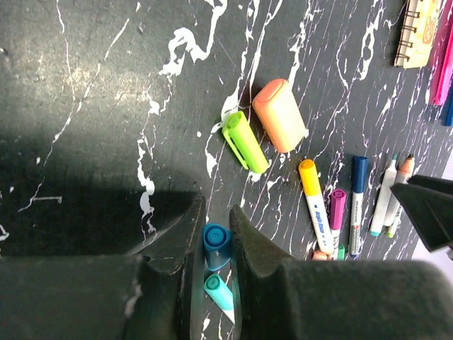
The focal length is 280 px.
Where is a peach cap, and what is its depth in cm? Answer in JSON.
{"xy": [276, 108], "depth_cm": 14.8}
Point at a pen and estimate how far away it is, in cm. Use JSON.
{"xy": [361, 162], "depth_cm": 26.8}
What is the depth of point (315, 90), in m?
0.20
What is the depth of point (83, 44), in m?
0.10
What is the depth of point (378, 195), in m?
0.36
